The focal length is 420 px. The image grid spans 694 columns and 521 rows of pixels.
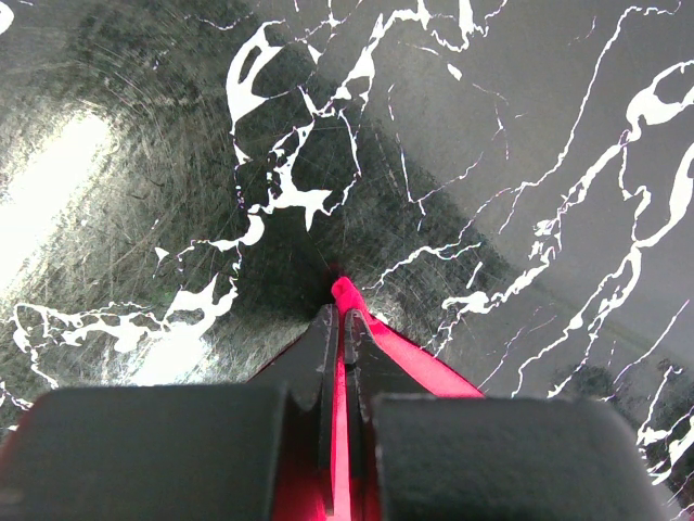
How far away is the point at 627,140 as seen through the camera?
0.538ft

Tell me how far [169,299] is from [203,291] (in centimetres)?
1.1

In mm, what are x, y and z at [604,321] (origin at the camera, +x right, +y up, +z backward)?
(119, -27, -195)

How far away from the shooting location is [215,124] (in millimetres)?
122

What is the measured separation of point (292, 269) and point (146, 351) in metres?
0.055

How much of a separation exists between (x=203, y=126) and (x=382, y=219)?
6.4cm

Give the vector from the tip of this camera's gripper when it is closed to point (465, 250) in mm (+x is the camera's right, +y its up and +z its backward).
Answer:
(46, 25, -11)

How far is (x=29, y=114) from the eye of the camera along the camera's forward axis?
10.8 cm

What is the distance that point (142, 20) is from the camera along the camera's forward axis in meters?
0.108

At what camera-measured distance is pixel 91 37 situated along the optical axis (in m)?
0.107

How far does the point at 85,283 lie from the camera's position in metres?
0.126

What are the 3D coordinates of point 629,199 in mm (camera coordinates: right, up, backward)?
(117, 27, -174)

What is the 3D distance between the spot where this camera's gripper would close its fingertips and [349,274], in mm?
16

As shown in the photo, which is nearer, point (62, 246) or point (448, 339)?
point (62, 246)

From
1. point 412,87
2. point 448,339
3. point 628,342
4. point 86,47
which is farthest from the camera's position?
point 628,342

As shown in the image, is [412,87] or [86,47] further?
[412,87]

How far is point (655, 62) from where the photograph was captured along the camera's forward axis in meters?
0.155

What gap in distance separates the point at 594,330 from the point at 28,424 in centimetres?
21.5

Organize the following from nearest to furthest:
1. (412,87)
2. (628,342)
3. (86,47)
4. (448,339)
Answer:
(86,47), (412,87), (448,339), (628,342)

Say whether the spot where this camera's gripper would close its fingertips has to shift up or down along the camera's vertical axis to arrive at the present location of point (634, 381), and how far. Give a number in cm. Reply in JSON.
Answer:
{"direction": "down", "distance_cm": 4.1}

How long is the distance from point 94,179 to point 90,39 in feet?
0.117

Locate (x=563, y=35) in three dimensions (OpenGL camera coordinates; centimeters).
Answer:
(7.3, 7.8, -14.2)

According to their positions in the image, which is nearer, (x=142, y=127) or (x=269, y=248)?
(x=142, y=127)

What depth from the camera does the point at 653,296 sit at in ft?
0.652

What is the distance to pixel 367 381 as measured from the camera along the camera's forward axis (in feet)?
0.274

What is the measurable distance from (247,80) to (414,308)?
3.86 inches

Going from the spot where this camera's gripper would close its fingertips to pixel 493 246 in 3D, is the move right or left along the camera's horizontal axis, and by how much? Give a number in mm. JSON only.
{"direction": "right", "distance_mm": 58}
